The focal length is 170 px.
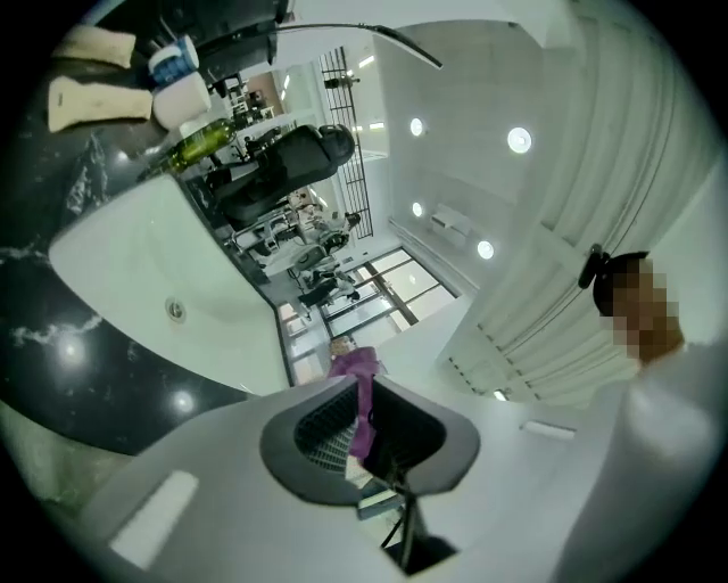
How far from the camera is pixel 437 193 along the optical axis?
4.849m

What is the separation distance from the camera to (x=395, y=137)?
14.440ft

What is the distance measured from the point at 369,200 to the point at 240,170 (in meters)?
6.221

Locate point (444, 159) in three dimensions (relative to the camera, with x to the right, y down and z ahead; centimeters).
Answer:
(231.2, -376.5, 395.3)

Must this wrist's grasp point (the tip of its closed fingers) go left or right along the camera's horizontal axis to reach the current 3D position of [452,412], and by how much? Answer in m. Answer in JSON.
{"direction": "right", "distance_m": 0.029}

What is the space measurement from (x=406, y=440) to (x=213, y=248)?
459 mm

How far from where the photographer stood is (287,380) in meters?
0.355

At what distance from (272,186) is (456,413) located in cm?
103.4

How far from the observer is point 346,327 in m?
5.378

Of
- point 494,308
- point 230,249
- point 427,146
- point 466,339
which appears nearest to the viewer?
point 230,249

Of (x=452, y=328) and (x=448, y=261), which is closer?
(x=452, y=328)

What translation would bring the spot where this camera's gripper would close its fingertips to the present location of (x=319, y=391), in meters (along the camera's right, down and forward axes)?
(-0.031, -0.001, -0.029)

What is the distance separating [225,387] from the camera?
16.1cm

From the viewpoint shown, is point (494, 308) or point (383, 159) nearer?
point (494, 308)

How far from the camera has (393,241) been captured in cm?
710.8

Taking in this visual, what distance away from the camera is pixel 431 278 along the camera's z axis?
6028 millimetres

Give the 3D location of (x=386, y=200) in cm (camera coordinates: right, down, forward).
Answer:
(90.5, -361.0, 638.1)

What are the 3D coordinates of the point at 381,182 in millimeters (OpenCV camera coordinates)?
(671, -4028, 5746)

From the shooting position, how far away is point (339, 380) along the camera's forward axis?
94mm

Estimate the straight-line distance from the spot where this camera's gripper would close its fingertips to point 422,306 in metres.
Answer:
5.641

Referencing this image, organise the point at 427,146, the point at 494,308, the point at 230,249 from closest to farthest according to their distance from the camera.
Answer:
the point at 230,249
the point at 494,308
the point at 427,146

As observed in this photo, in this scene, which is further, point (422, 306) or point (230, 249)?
point (422, 306)

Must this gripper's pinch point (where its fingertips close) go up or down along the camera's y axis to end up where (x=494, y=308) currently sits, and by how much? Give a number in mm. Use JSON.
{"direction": "down", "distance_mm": 195}

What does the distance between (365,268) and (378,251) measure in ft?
3.018

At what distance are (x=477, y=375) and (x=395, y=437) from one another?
4.274 meters

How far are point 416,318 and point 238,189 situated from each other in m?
5.259

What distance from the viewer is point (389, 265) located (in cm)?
666.8
